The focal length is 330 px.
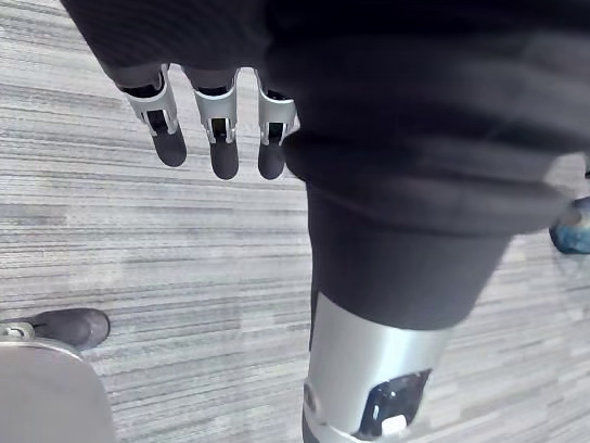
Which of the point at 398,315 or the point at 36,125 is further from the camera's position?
the point at 36,125

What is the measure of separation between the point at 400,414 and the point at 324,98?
8.2cm

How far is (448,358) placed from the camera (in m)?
0.81

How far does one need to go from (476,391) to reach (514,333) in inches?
8.50

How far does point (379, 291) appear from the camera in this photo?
0.07 m

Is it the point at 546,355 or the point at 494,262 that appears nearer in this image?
the point at 494,262

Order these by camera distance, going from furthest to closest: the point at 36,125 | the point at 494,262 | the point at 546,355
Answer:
1. the point at 546,355
2. the point at 36,125
3. the point at 494,262

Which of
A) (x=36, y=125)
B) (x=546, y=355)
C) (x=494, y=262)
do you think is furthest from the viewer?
(x=546, y=355)

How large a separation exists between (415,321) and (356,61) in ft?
0.18

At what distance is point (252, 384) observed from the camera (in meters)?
0.59

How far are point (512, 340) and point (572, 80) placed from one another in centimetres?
109.6

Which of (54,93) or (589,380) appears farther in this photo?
(589,380)

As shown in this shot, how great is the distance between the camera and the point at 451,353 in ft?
2.68

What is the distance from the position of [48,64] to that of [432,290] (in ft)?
2.10

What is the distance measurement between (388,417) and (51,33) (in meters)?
0.67

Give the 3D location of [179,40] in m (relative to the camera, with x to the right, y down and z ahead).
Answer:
(-0.027, -0.043, 0.076)

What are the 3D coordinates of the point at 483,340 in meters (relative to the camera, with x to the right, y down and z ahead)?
(0.490, 0.310, 0.871)

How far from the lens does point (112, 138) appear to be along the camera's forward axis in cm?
52.4

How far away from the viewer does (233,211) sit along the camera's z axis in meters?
0.60

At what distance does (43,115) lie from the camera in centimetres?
48.5

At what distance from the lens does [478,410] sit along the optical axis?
32.83 inches

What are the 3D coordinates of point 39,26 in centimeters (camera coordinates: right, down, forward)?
(-39.5, -30.1, 49.2)

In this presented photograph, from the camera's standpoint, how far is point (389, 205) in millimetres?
61
